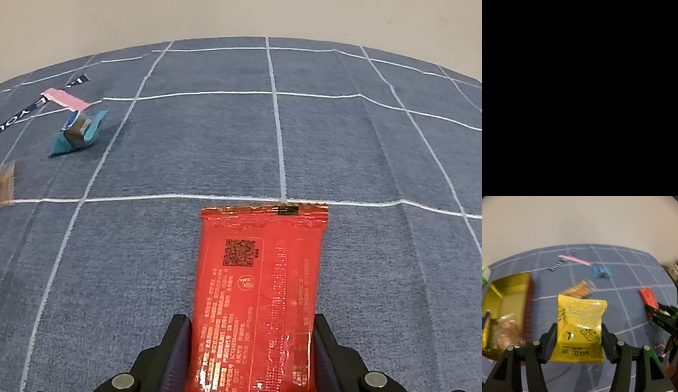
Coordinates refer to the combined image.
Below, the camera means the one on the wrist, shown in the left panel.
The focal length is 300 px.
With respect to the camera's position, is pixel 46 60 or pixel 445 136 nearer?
pixel 445 136

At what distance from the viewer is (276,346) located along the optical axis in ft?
0.318

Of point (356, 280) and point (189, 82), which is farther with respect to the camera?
point (189, 82)

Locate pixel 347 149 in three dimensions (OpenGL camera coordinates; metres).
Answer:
(0.072, 0.034, -0.199)

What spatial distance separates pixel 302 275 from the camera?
0.375 ft

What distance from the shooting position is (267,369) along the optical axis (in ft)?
0.305

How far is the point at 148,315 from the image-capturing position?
12.3 cm

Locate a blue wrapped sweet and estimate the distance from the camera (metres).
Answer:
(78,133), 0.197 metres

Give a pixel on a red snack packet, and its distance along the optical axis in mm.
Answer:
[260,306], 108 mm

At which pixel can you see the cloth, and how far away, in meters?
(396, 159), 0.194 meters

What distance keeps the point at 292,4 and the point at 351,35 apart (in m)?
0.088

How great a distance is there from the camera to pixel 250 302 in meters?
0.109

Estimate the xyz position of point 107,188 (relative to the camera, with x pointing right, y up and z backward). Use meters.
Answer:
(-0.085, 0.007, -0.180)

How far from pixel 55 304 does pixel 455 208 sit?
24.4 centimetres

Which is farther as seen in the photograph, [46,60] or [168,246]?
[46,60]

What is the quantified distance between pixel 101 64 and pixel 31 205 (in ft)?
0.814

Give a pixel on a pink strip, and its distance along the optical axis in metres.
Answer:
[65, 99], 0.282 metres

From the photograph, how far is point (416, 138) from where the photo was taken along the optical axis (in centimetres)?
21.3

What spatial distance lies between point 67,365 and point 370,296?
0.145m

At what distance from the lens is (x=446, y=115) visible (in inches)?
9.70

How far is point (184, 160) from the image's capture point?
193 mm
